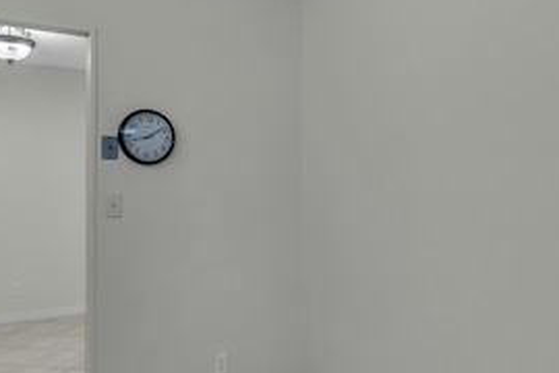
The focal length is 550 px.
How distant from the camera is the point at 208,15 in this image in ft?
10.6

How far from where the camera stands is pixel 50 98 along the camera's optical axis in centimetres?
595

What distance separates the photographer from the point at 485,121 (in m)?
2.20

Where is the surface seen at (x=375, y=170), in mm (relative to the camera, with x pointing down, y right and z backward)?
(-83, 523, -2851)

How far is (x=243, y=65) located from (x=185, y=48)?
356mm

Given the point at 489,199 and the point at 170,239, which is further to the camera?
the point at 170,239

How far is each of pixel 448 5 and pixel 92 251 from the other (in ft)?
6.93

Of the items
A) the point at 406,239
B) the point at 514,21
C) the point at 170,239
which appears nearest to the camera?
the point at 514,21

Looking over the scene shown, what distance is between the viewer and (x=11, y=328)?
18.2ft

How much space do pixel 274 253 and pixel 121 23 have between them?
5.12 ft

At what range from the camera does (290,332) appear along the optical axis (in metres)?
3.47

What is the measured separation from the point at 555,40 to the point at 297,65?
1831 millimetres

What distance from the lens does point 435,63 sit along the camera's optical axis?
2.46 metres

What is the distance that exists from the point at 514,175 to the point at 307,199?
156 centimetres

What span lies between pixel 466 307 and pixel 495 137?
74cm

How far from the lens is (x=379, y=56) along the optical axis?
9.26 ft

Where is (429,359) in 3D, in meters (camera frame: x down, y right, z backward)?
(0.81, 0.72, -2.51)

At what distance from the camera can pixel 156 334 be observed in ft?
10.1

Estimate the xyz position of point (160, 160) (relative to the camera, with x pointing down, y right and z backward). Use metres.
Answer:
(-0.14, -0.62, -3.06)

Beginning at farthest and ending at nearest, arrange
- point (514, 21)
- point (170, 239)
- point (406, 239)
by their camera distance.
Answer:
point (170, 239) > point (406, 239) > point (514, 21)

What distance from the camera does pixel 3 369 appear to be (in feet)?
14.0

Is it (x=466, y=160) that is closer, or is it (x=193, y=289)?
(x=466, y=160)

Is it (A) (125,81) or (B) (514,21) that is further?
(A) (125,81)
